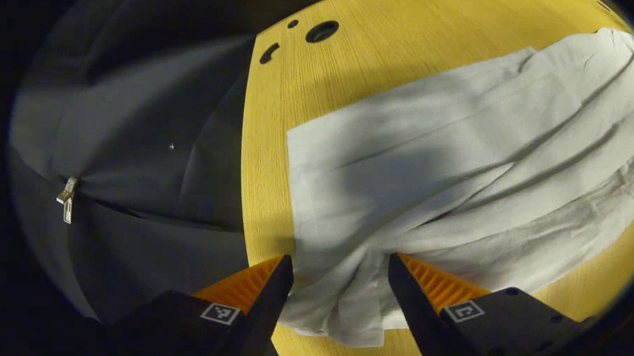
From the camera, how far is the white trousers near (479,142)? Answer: About 129 mm
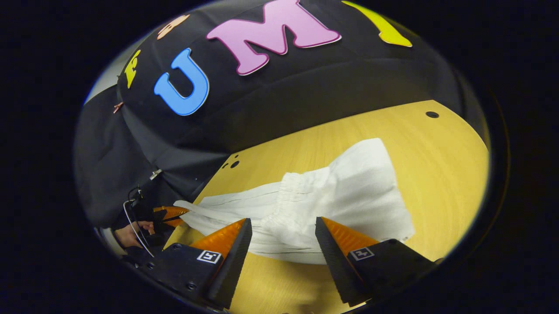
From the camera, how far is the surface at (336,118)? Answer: About 541 mm
